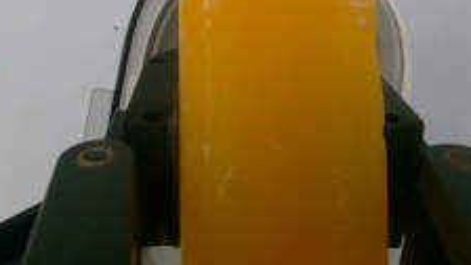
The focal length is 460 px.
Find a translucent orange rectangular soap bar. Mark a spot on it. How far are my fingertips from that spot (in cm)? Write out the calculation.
Where the fingertips would meet: pixel (243, 79), depth ≈ 10.8 cm
Translucent orange rectangular soap bar: pixel (282, 169), depth ≈ 7.4 cm
Forward = object depth - fingertip depth = 7.4 - 10.8 = -3.4 cm
Right of the fingertips ≈ 0.5 cm
Down from the fingertips ≈ 1.6 cm
Total distance = √(forward² + right² + down²) = √((-3.4)² + 0.5² + 1.6²) = 3.8 cm
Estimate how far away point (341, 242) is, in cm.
7.4
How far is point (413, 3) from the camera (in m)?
0.188
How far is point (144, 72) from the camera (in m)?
0.107
